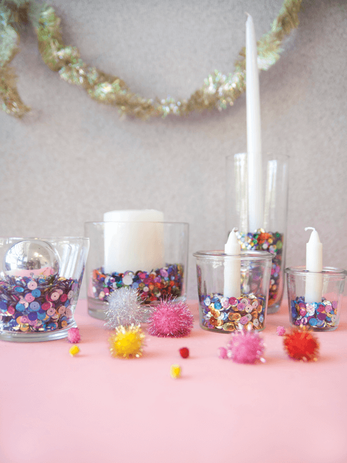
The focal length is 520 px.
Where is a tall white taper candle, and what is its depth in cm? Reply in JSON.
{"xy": [253, 130], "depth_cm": 71.8}
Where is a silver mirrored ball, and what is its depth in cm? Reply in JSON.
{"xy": [31, 256], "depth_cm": 57.2}
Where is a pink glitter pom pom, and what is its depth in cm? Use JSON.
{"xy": [170, 320], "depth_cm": 58.8}
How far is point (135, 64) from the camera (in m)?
0.840
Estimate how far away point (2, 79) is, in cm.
78.5
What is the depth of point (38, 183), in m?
0.837
